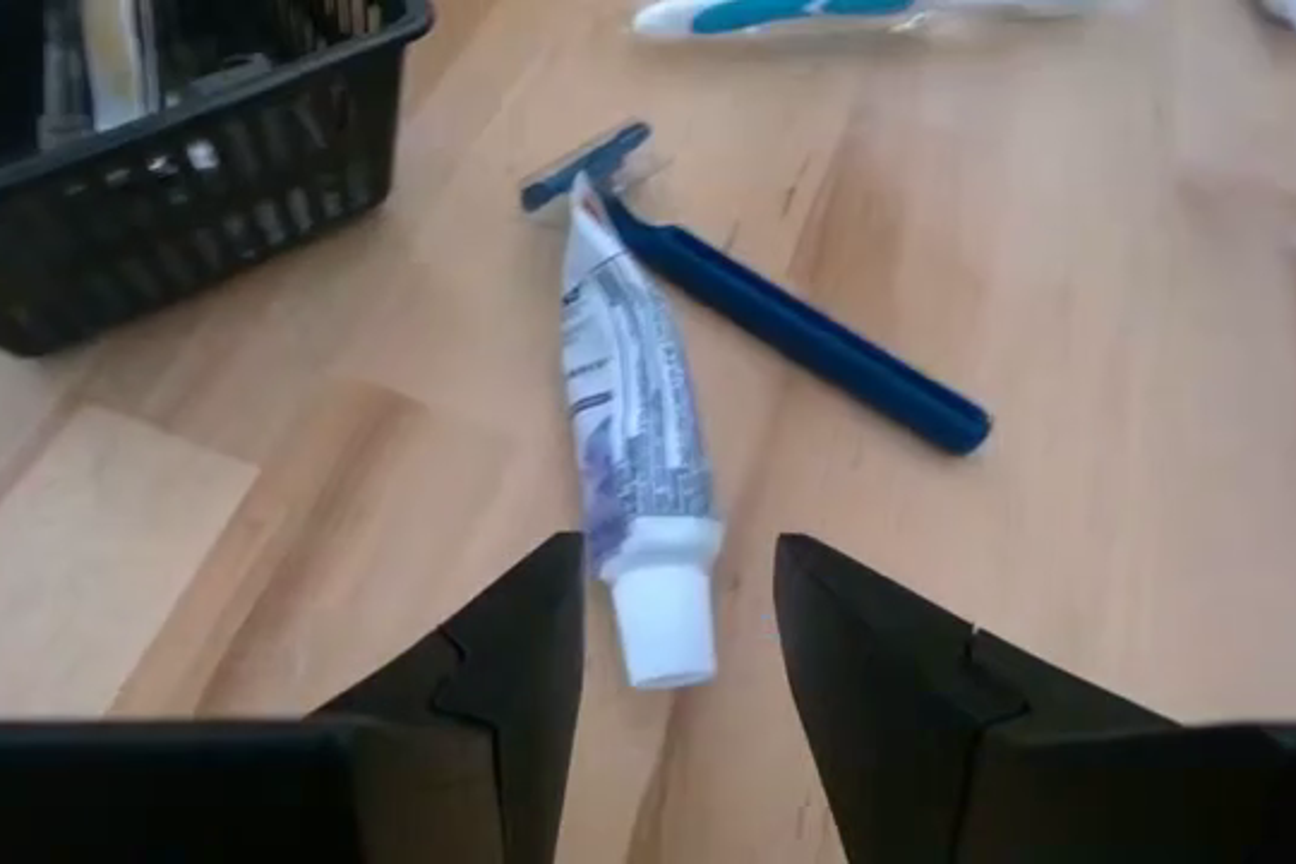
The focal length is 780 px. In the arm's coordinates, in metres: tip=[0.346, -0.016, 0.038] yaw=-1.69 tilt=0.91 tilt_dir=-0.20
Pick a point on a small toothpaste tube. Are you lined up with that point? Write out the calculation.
Small toothpaste tube: at (646, 481)
Where the gripper would land, going straight down: (659, 628)
Offset right in the picture ≈ -0.002 m
Offset up in the picture ≈ 0.026 m
Picture right, in the arm's axes = (cos(yaw), sin(yaw)) = (cos(-1.69), sin(-1.69)) = (-0.119, -0.993)
Picture up, in the arm's axes = (-sin(yaw), cos(yaw)) = (0.993, -0.119)
Move = offset right · picture right + offset up · picture up = -0.002 · (-0.119, -0.993) + 0.026 · (0.993, -0.119) = (0.026, -0.001) m
Target = tip + move = (0.346, -0.016) + (0.026, -0.001) = (0.372, -0.017) m
Length of the move = √(0.026² + (-0.001)²) = 0.026 m
Lined up (within 0.02 m)? 0.026 ≥ 0.02, so no
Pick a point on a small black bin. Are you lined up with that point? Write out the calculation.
Small black bin: at (61, 243)
Where the gripper would land, going straight down: (659, 628)
Offset right in the picture ≈ -0.108 m
Offset up in the picture ≈ 0.060 m
Picture right, in the arm's axes = (cos(yaw), sin(yaw)) = (cos(-1.69), sin(-1.69)) = (-0.119, -0.993)
Picture up, in the arm's axes = (-sin(yaw), cos(yaw)) = (0.993, -0.119)
Move = offset right · picture right + offset up · picture up = -0.108 · (-0.119, -0.993) + 0.060 · (0.993, -0.119) = (0.072, 0.100) m
Target = tip + move = (0.346, -0.016) + (0.072, 0.100) = (0.418, 0.084) m
Length of the move = √(0.072² + 0.100²) = 0.123 m
Lined up (within 0.02 m)? 0.123 ≥ 0.02, so no
